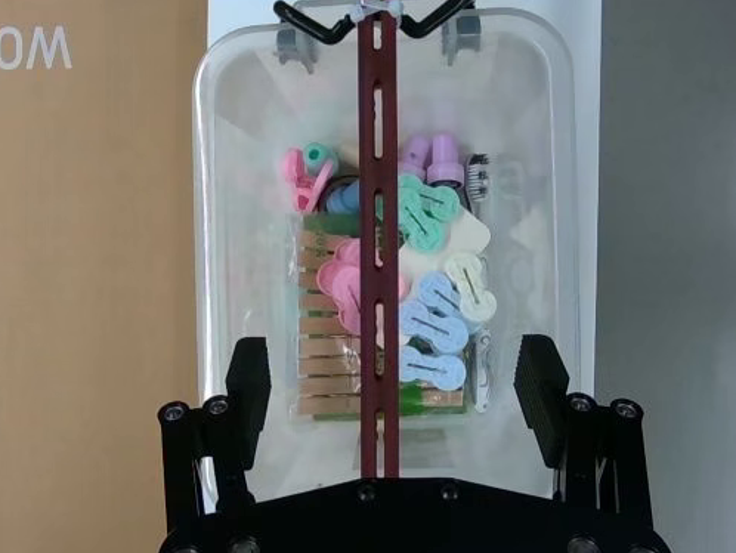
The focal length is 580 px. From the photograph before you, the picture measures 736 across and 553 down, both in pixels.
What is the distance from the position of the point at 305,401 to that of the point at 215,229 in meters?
0.169

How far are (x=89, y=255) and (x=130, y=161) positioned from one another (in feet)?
0.296

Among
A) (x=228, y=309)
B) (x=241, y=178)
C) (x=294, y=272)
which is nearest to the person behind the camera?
(x=228, y=309)

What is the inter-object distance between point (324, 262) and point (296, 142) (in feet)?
0.320

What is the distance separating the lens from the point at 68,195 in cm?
50.6

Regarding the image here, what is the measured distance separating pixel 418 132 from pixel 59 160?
1.034ft

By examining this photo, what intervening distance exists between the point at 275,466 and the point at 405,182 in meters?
0.228

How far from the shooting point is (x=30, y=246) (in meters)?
0.509

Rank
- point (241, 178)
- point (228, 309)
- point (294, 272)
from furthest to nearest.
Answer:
point (294, 272)
point (241, 178)
point (228, 309)

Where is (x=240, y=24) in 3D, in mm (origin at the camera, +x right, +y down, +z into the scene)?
(-77, -152, 351)

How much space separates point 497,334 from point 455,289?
0.177 ft

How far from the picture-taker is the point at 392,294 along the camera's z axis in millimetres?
297

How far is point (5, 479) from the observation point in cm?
51.2

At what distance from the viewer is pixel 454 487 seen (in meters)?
0.120

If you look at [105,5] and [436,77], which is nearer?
[436,77]

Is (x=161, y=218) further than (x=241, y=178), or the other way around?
(x=161, y=218)

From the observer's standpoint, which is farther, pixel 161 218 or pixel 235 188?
pixel 161 218

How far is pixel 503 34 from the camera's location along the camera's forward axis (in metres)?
0.320

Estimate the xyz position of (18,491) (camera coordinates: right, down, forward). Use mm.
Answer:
(-320, 197, 512)

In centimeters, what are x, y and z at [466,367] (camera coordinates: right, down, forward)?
(7.8, 7.3, 46.2)

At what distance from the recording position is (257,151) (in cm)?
41.2

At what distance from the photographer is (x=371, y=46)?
0.305 meters

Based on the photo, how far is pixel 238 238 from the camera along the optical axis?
0.374m
